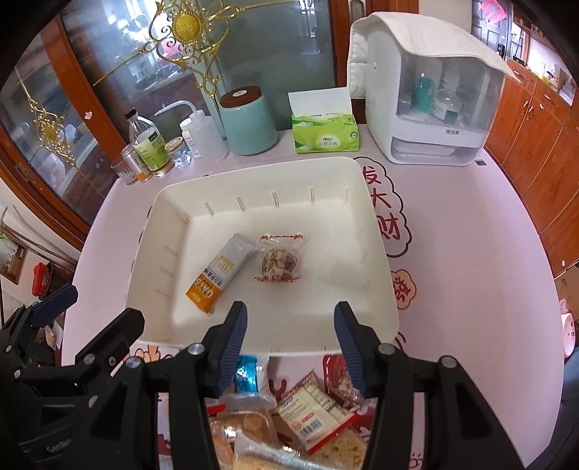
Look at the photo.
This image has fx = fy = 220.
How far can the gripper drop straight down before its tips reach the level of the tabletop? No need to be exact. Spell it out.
Fifteen centimetres.
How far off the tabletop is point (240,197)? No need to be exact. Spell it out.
Three centimetres.
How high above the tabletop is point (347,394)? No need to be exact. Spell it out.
Three centimetres.
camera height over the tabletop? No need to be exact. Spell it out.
Twenty-eight centimetres.
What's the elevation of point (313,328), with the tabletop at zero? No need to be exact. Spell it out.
Zero centimetres.
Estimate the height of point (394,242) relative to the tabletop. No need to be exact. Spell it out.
Zero centimetres.
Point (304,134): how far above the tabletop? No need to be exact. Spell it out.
Five centimetres.
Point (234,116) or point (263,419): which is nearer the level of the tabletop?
Point (263,419).
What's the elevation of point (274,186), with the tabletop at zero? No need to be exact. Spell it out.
Five centimetres.
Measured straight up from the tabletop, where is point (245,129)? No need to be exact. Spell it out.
Seven centimetres.
